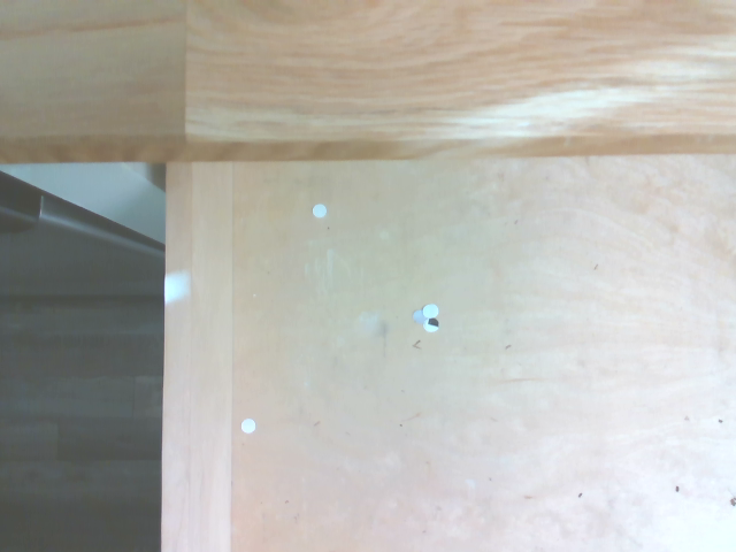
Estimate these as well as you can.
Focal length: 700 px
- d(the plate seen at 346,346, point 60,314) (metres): Plate not found
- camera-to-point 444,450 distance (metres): 0.36
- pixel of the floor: 81,392
